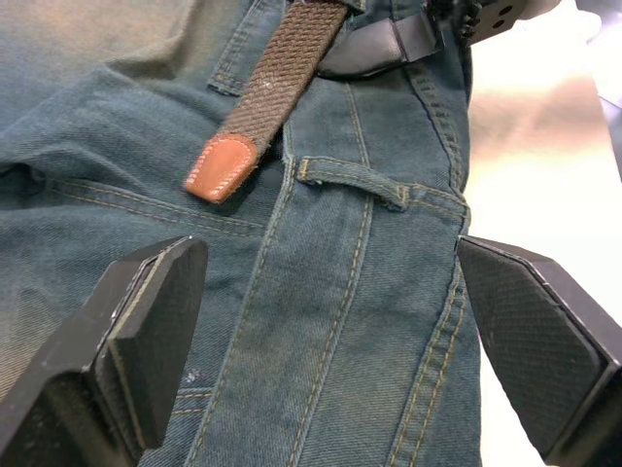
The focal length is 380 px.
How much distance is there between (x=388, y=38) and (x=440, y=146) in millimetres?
72

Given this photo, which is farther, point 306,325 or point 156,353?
point 306,325

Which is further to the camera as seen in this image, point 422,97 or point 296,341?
point 422,97

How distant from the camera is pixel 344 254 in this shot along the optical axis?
0.620 feet

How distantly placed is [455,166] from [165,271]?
193 mm

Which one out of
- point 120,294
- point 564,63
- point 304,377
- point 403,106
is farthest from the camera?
point 564,63

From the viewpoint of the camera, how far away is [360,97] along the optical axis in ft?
0.79

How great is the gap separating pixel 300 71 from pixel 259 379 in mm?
170

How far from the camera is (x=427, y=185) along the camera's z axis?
0.700ft

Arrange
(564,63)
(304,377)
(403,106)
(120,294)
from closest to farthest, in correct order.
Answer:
(120,294)
(304,377)
(403,106)
(564,63)

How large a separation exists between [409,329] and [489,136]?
0.17m

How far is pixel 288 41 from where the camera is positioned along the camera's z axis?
0.763 feet

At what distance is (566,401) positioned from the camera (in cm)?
6.4

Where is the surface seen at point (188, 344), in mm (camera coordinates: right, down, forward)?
(-27, 25, 86)

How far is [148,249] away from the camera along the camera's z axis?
8.2cm

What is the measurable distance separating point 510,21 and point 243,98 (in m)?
0.16

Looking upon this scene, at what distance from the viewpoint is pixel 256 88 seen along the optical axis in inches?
8.66

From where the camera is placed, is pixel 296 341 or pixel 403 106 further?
pixel 403 106

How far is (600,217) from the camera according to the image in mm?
261

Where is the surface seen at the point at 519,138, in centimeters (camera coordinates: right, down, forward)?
(15.8, -7.1, 28.7)

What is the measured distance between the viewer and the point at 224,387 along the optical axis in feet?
0.54

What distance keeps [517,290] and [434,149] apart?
16.8 centimetres

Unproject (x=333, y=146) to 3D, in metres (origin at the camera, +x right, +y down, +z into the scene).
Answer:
(0.013, -0.048, 0.215)
